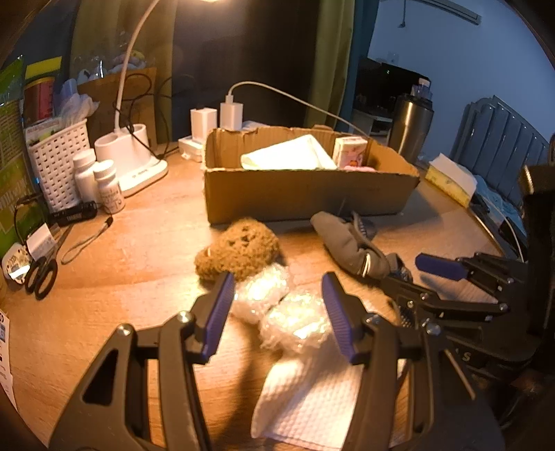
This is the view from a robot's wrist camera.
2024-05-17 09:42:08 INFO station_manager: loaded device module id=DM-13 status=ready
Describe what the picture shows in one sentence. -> Black robot gripper fingers reach over a wooden table holding a fuzzy brown object, crumpled clear plastic, a grey item and a white cloth, with a cardboard box, a lamp and white bottles behind them.
Quick one: the white cloth near (288, 156) nearer the lens than the point at (156, 229)? Answer yes or no. -> No.
How far off is the cardboard box near (305, 194) from whoever took this picture? A rough figure will do. -> 0.21 m.
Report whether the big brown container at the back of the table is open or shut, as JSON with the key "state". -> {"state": "open"}
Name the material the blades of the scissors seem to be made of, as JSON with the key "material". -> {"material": "metal"}
How far back from the lens is the white paper towel near (309, 399)? A rough figure will do. -> 0.10 m.
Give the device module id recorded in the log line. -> The device module id is DM-13.
